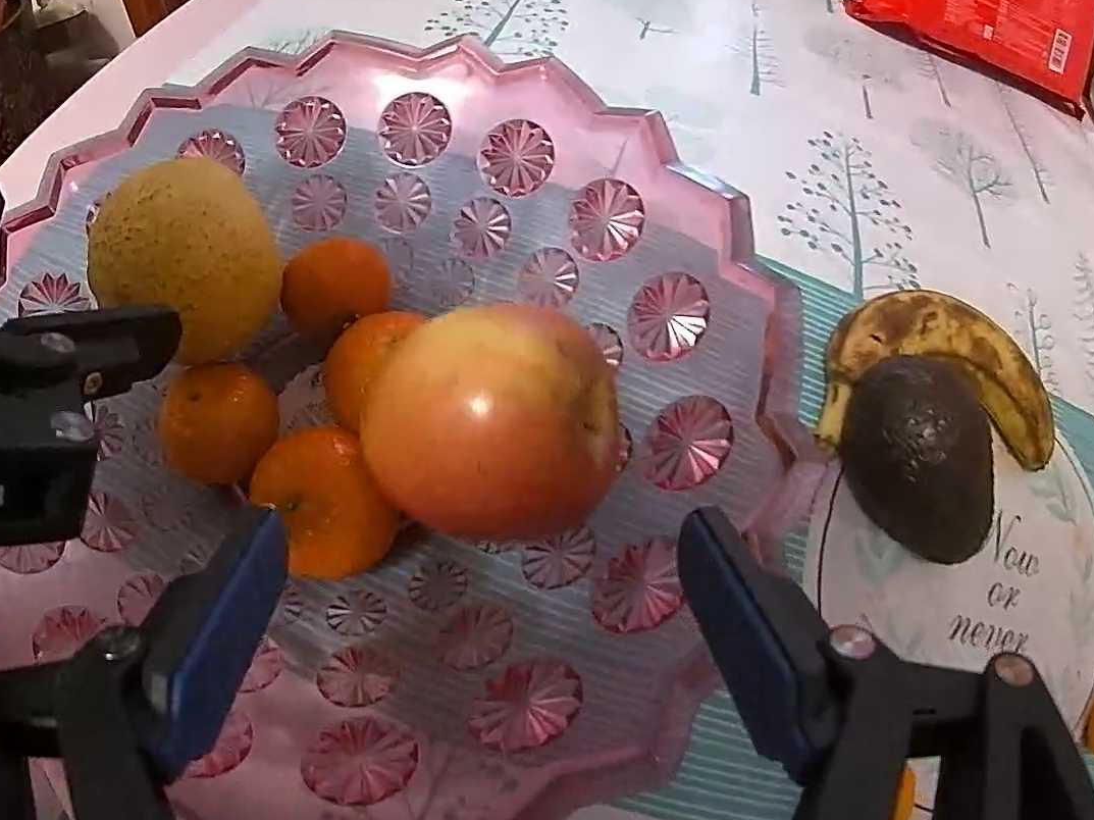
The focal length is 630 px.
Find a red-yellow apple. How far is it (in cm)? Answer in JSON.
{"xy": [490, 419], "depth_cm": 13.8}
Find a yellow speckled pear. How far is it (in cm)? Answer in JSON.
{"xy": [185, 267], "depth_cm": 15.9}
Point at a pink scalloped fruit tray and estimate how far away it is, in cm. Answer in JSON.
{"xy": [695, 215], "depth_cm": 18.8}
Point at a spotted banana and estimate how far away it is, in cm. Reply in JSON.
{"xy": [938, 328], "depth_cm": 21.1}
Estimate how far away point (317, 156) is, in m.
0.238
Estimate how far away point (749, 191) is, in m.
0.285
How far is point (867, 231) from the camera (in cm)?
27.5
